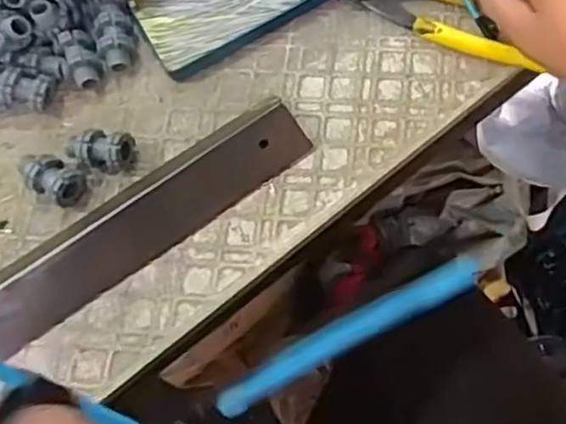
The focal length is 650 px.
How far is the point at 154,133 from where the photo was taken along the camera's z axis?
17.02 inches

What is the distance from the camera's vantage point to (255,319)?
1.042m

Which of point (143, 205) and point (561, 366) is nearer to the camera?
point (143, 205)

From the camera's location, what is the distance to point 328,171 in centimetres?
39.8

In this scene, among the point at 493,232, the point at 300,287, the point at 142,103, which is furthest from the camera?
the point at 300,287

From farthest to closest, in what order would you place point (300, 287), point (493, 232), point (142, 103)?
point (300, 287)
point (493, 232)
point (142, 103)

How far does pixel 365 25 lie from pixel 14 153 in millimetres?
240

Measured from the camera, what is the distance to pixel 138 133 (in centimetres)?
43.2

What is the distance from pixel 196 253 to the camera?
1.301 ft

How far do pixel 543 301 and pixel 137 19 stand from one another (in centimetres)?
80.9

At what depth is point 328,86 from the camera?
0.419 meters

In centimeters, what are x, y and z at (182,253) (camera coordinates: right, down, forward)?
(-5.7, 2.3, 39.9)

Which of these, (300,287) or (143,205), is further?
(300,287)

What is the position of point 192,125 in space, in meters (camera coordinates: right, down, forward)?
(-0.056, -0.056, 0.427)

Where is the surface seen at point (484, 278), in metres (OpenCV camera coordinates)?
(0.337, 0.111, 1.064)

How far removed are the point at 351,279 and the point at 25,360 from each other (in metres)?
0.713

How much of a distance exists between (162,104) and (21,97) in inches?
3.33

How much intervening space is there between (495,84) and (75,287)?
276mm

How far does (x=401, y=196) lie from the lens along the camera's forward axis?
0.976m

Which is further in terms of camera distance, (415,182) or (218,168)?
(415,182)

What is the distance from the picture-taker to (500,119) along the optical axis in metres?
1.091

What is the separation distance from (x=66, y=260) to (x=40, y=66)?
0.134 metres

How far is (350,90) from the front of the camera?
41.5cm
